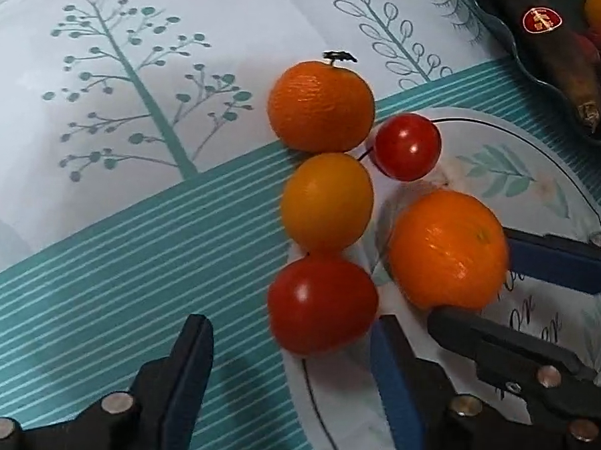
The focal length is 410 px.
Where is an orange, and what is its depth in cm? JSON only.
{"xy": [446, 244], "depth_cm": 12.5}
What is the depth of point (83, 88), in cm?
15.5
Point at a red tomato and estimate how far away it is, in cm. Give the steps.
Pixel: (323, 299)
Edge pixels: (270, 326), (371, 278)
Apparent size = sqrt((371 - 270)^2 + (326 - 278)^2) = 112 px
Real size ≈ 3.5 cm
Depth = focal length * real size / apparent size = 410 * 3.5 / 112 = 12.8 cm
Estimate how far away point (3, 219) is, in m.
0.132
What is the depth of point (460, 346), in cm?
12.3
